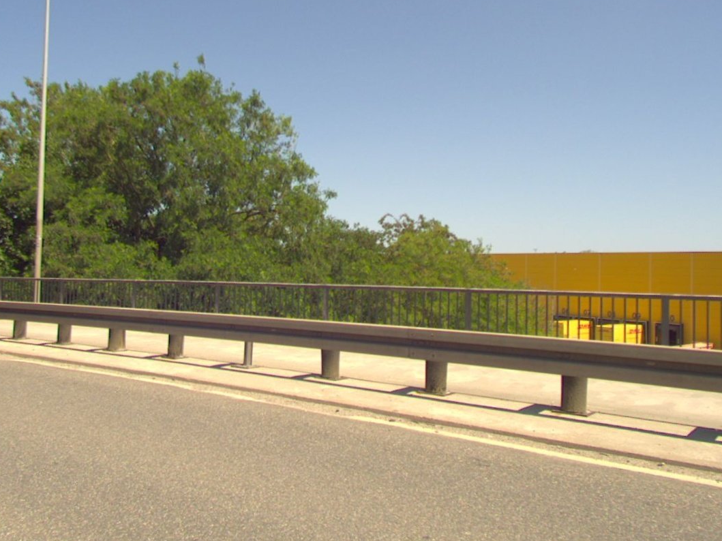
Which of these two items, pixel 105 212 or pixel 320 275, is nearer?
pixel 105 212

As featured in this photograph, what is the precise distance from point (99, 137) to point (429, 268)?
1595cm

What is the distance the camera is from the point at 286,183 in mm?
21994

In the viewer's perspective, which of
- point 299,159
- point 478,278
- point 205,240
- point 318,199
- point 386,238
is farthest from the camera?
point 386,238

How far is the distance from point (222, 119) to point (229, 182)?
2463 mm

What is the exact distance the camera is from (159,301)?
16.1 m

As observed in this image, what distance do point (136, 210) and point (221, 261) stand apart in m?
6.13

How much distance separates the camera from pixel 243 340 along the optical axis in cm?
800

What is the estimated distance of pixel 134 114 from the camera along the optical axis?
1873 centimetres

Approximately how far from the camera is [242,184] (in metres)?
20.7

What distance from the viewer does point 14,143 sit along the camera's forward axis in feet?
82.4

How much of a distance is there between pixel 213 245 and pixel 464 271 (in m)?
18.9

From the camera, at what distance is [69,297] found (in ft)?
48.8

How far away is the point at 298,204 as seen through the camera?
22.5 meters

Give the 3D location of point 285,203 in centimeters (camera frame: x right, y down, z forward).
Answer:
(-247, -209, 2172)

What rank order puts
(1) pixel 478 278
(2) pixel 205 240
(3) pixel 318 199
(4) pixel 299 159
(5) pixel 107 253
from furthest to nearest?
(1) pixel 478 278
(3) pixel 318 199
(4) pixel 299 159
(2) pixel 205 240
(5) pixel 107 253

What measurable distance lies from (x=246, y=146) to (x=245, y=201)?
3.37 meters

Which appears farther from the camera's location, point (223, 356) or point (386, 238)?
point (386, 238)

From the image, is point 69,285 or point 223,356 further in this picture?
point 69,285

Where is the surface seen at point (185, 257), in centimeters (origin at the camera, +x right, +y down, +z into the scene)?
(-488, -34, 1847)

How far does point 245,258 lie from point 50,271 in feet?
20.0

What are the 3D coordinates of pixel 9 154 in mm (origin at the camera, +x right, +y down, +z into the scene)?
(-13372, -4282, 24509)

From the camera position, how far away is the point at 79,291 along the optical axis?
1509 cm
